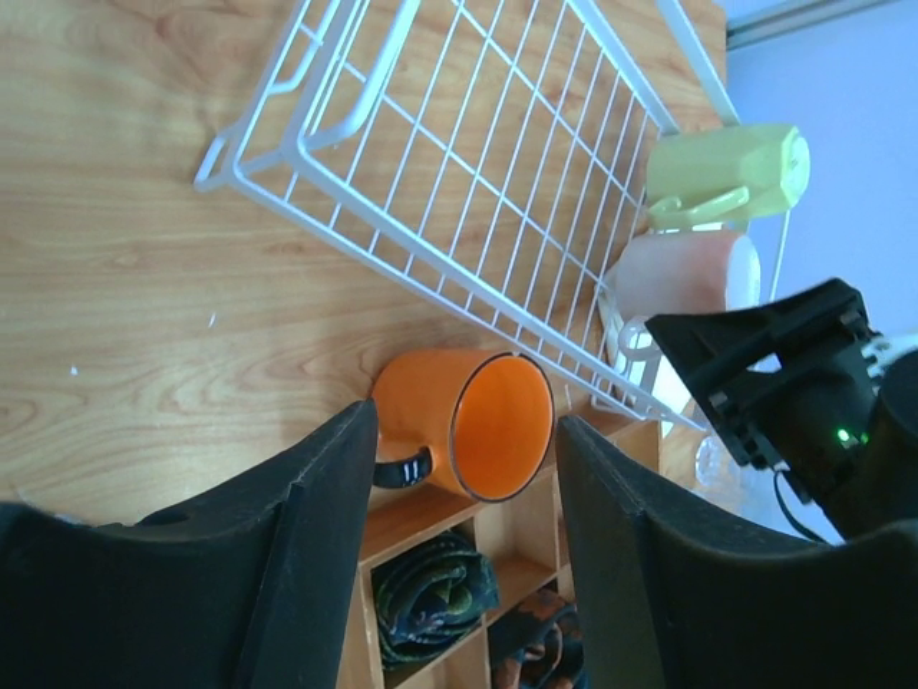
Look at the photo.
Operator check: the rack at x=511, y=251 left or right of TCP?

right

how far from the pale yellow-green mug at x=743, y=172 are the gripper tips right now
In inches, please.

16

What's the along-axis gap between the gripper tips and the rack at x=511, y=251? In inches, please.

10

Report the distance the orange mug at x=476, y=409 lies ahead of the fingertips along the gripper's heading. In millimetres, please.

136

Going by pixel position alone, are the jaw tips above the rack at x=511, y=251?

no

